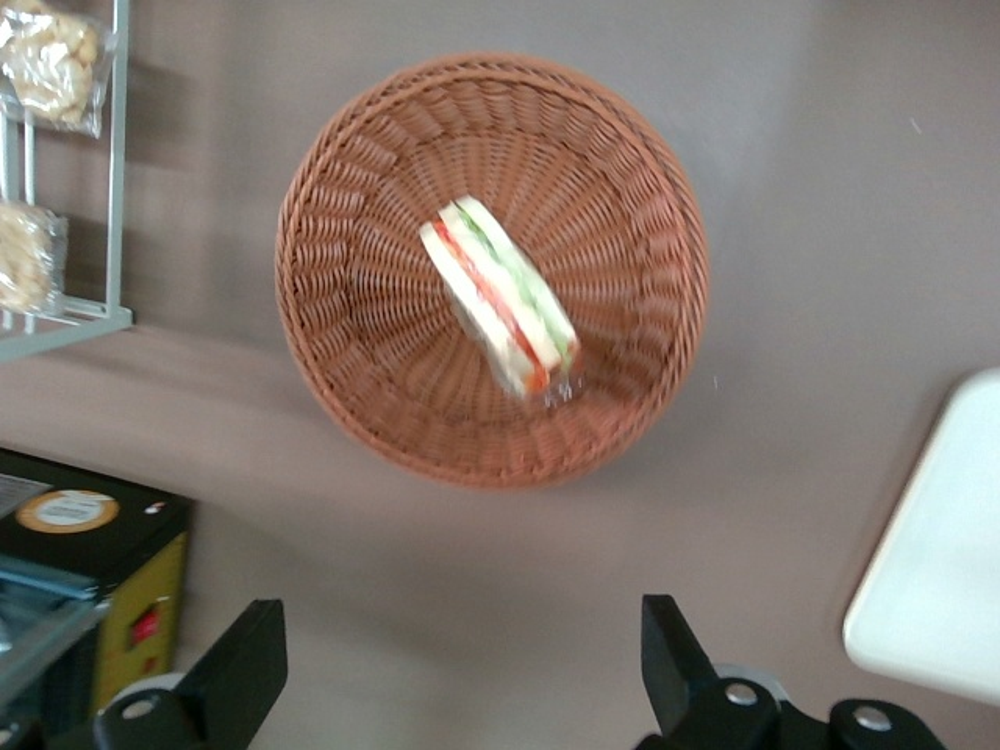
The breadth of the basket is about 11.5in.
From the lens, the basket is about 17.9in away.
